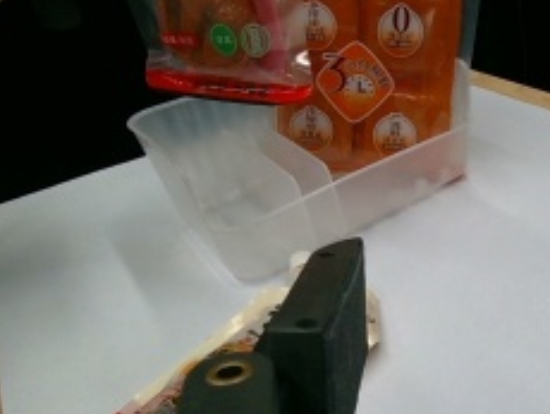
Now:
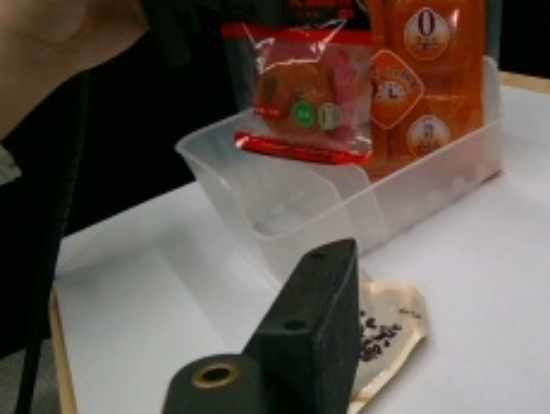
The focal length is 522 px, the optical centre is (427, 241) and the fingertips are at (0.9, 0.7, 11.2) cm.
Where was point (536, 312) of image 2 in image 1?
[494, 322]
